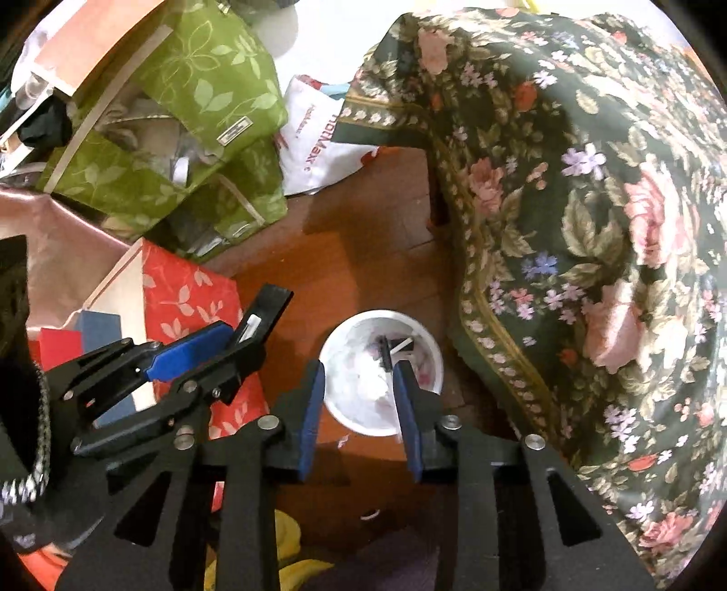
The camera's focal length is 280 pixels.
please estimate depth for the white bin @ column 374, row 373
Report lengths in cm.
The depth is 55.8 centimetres.
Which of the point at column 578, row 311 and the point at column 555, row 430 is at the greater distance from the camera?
It's the point at column 555, row 430.
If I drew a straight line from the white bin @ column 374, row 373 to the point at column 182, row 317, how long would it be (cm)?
Looks like 40.2 centimetres.
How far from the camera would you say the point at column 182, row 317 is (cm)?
About 47.4 centimetres.
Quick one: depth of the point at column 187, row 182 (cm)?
Depth: 41.5 centimetres.
